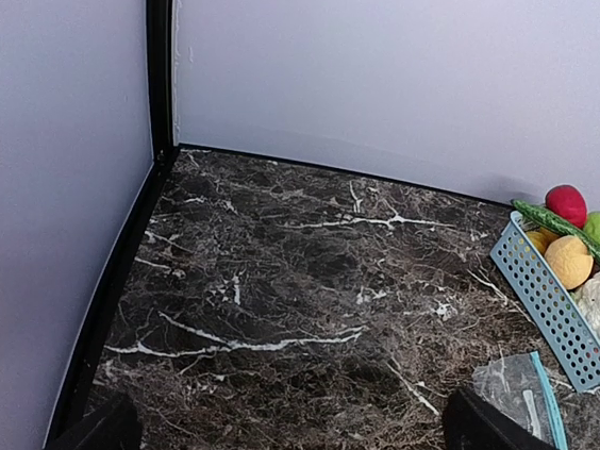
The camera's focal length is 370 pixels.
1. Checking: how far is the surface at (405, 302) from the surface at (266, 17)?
42.4 cm or so.
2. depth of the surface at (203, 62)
I'd estimate 49.6 cm.
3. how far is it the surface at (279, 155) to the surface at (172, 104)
My estimate is 20.0 cm.
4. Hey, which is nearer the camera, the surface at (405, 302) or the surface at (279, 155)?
The surface at (405, 302).
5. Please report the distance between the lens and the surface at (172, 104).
Roughly 54.7 cm.
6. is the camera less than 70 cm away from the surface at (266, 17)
Yes
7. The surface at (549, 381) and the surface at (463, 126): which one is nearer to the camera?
Going with the surface at (549, 381).
